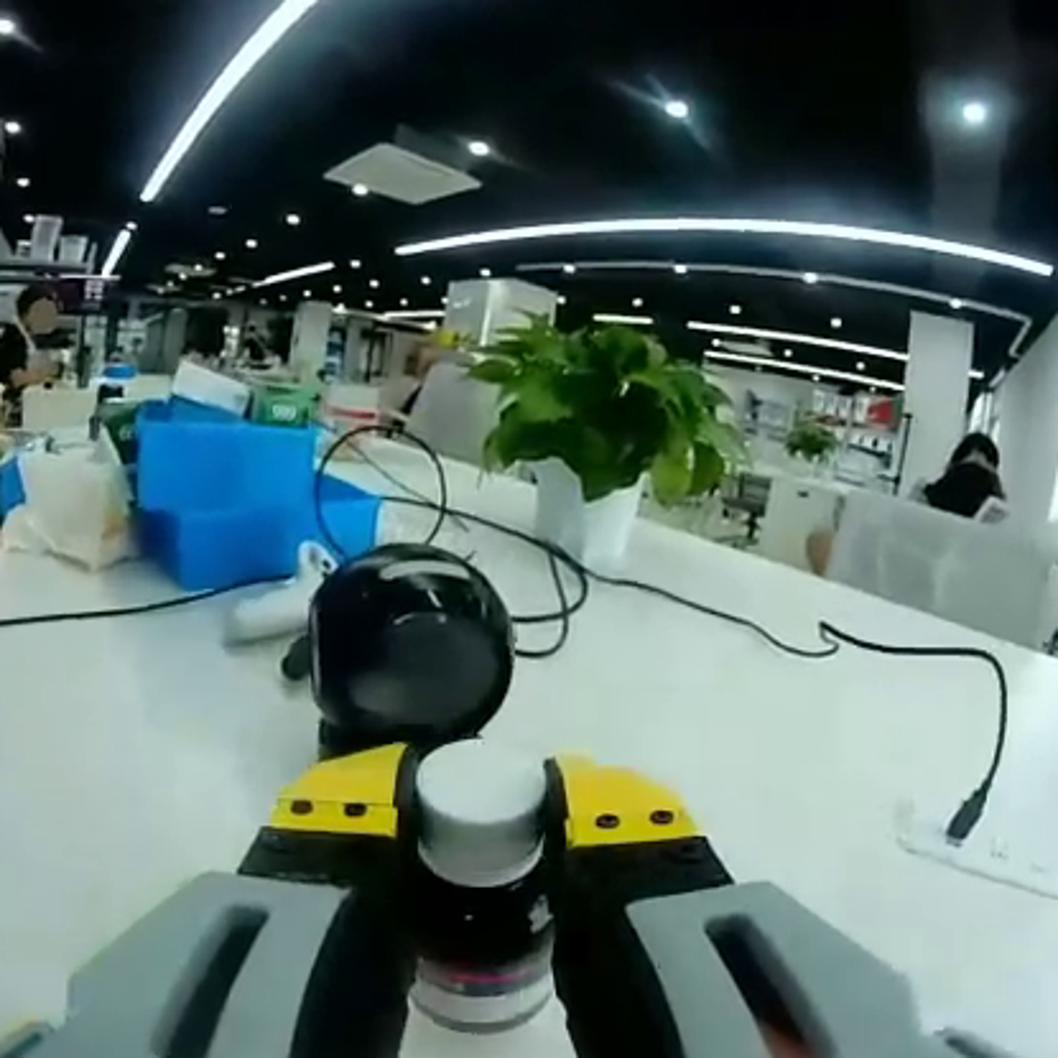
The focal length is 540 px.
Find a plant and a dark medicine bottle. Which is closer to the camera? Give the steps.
Plant: at (602, 401), depth ≈ 59.6 cm
Dark medicine bottle: at (483, 924), depth ≈ 9.2 cm
Depths: 9.2 < 59.6
Closer: dark medicine bottle
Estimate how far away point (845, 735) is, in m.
0.327
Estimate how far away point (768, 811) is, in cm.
25.1
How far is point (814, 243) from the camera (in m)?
3.491
